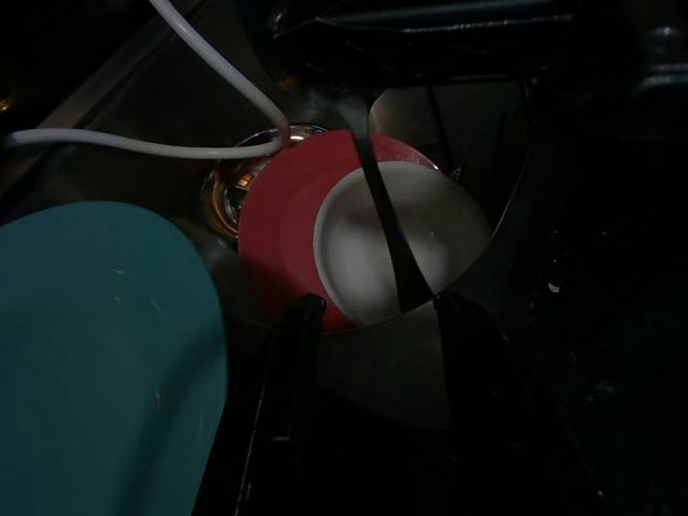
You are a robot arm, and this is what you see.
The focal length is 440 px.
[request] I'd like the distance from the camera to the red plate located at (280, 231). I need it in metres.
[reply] 0.382 metres
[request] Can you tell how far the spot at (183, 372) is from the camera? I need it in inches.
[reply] 5.9 inches
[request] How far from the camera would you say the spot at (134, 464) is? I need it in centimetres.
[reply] 14.8 centimetres
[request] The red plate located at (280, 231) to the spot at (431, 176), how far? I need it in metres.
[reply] 0.138 metres
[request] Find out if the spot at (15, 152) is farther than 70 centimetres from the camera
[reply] nope
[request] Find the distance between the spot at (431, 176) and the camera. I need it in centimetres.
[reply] 33.9 centimetres
